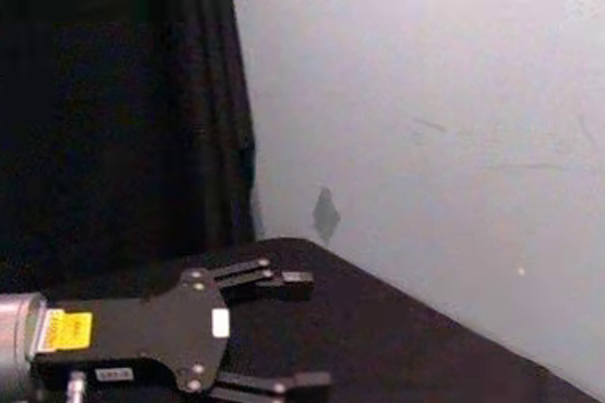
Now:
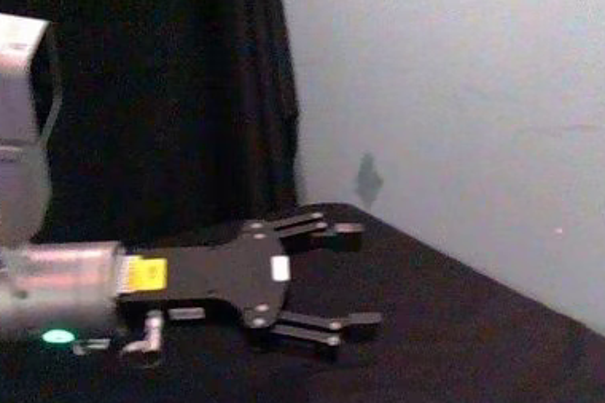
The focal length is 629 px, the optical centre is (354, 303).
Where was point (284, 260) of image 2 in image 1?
[224, 313]
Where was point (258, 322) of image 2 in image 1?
[194, 385]
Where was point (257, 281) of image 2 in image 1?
[193, 337]
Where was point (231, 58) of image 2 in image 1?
[184, 87]
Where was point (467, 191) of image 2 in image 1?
[426, 229]
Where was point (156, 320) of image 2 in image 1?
[79, 384]
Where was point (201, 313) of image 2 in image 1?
[130, 374]
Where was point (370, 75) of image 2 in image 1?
[326, 107]
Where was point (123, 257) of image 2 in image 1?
[44, 310]
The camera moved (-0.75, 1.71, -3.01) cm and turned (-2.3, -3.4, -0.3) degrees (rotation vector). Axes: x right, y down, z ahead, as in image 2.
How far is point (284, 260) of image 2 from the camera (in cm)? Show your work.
Match in image 1: (224, 313)
Lens distortion: small
With the camera's turn undone = (224, 313) rotated by (2.3, 3.4, 0.3) degrees = (262, 287)
Disparity in y = 287 − 260 = 27 px
Pixels from centre = 287 − 303 = -16 px
Depth = (focal length × move down − pixels from centre × move ahead) ÷ disparity = (629 × 1.71 − (-16) × (-3.01)) ÷ 27 = (1075.59 − 48.16) ÷ 27 = 1027.43 ÷ 27 = 38.1 cm
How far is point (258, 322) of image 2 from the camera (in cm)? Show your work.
Match in image 1: (194, 385)
Lens distortion: small
With the camera's turn undone = (194, 385) rotated by (2.3, 3.4, 0.3) degrees = (233, 358)
Disparity in y = 358 − 322 = 36 px
Pixels from centre = 358 − 303 = 55 px
Depth = (focal length × move down − pixels from centre × move ahead) ÷ disparity = (629 × 1.71 − 55 × (-3.01)) ÷ 36 = (1075.59 − (-165.55)) ÷ 36 = 1241.14 ÷ 36 = 34.5 cm
